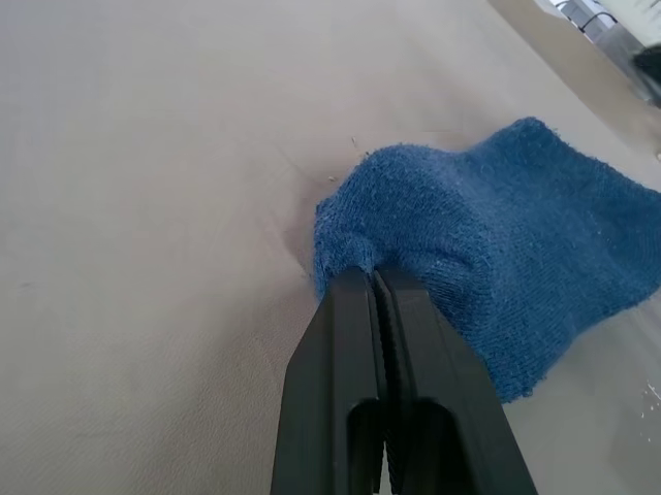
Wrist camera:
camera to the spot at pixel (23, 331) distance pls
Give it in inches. Roughly 3 inches.
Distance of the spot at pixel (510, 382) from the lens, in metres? It's about 0.10 metres away.
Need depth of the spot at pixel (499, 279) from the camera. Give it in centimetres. Maybe 10 centimetres.
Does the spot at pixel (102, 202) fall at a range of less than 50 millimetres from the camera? no
